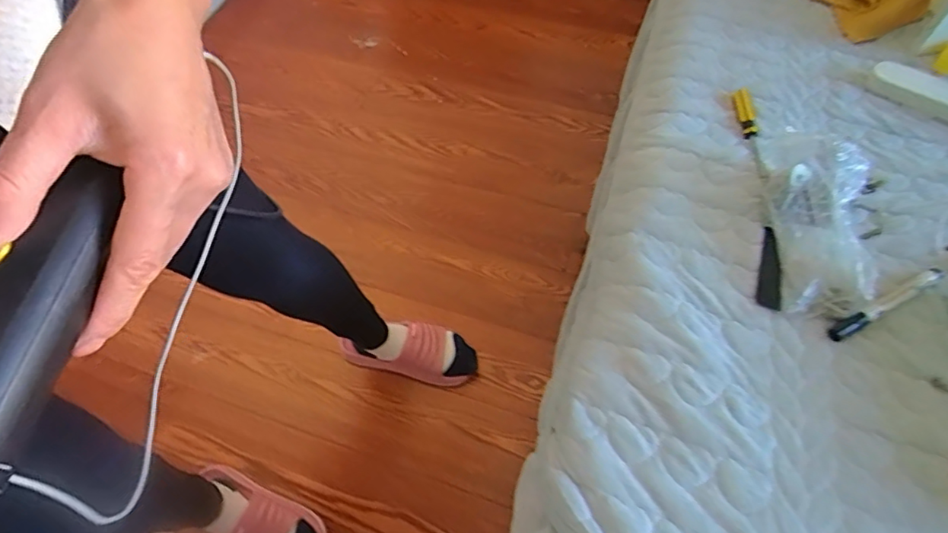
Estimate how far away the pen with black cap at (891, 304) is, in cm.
50.4
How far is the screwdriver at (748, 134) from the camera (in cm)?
62.8
